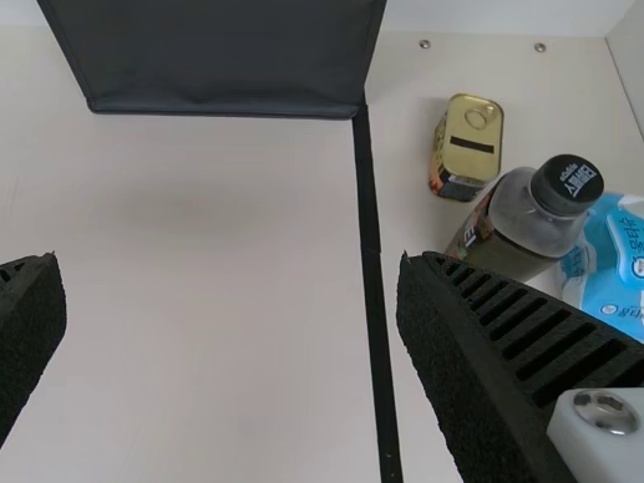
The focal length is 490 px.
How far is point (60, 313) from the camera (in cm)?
11.2
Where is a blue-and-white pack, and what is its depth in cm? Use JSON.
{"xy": [612, 270], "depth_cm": 40.6}
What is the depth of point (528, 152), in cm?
52.3
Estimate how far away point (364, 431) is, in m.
0.406
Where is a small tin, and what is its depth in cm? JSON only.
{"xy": [468, 136], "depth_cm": 47.4}
